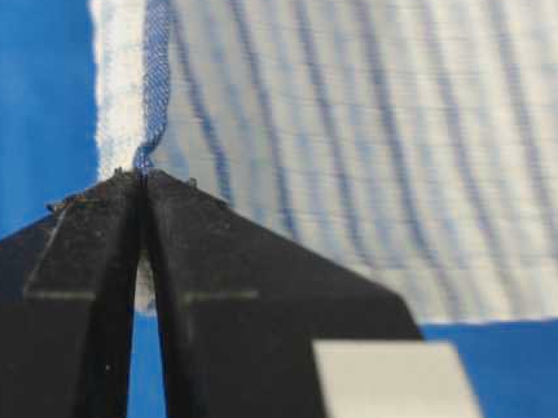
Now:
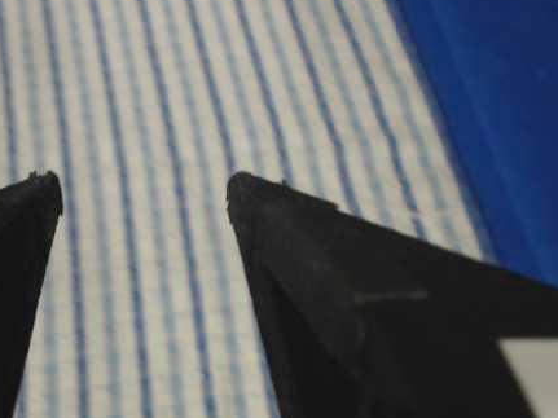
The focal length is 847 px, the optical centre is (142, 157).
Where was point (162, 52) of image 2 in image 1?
out of view
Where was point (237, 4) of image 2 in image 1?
out of view
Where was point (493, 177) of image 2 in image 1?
out of view
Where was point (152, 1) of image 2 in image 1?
out of view
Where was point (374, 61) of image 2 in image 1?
out of view
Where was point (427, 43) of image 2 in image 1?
out of view
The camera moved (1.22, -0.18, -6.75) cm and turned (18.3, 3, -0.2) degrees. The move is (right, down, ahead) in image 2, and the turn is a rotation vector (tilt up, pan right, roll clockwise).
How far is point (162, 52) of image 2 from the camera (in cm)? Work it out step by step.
In image 1: out of view, so can't triangulate
Depth ≈ 43.0 cm
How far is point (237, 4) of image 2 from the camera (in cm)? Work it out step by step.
In image 1: out of view, so can't triangulate
Depth ≈ 44.5 cm
